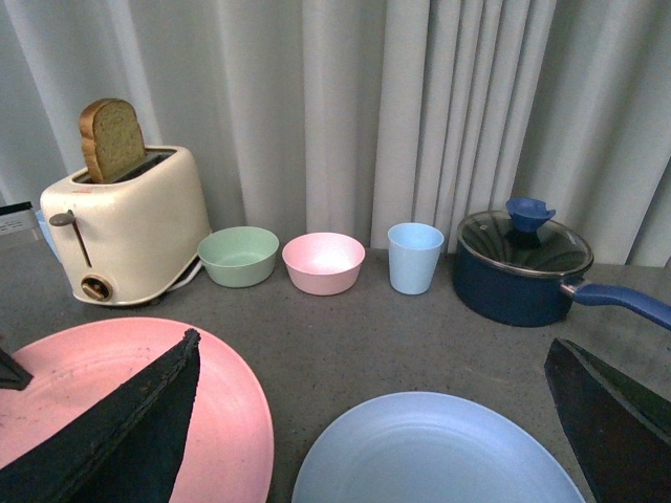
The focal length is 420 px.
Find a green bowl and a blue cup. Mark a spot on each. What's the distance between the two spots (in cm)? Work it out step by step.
Green bowl: at (238, 256), depth ≈ 64.9 cm
Blue cup: at (417, 259), depth ≈ 53.8 cm
Offset in the image plane ≈ 25.6 cm
Depth offset = 64.9 - 53.8 = 11.1 cm
Straight-line distance = sqrt(offset in the image plane^2 + depth offset^2) = sqrt(25.6^2 + 11.1^2) = 27.9 cm
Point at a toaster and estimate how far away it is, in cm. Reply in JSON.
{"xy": [127, 235], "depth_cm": 48.7}
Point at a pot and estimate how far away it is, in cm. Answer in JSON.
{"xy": [520, 266], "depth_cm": 48.3}
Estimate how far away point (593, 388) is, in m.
0.083
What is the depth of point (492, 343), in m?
0.495
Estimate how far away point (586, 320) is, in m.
0.532
